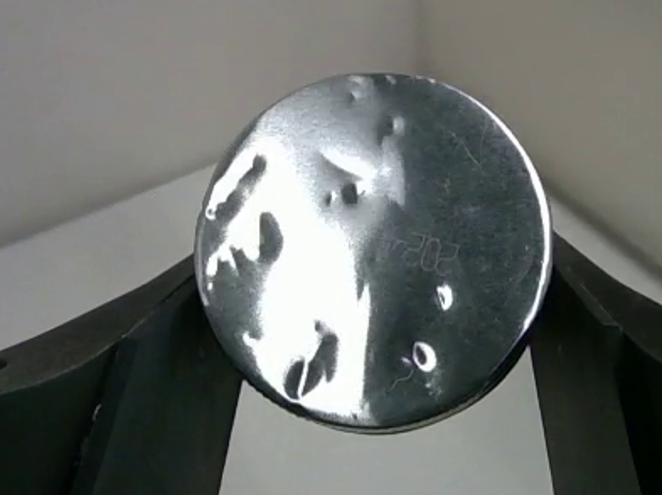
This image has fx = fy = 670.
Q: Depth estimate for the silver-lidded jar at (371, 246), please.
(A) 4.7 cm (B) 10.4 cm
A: (B)
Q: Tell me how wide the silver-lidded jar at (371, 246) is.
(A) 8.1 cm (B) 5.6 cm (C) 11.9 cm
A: (B)
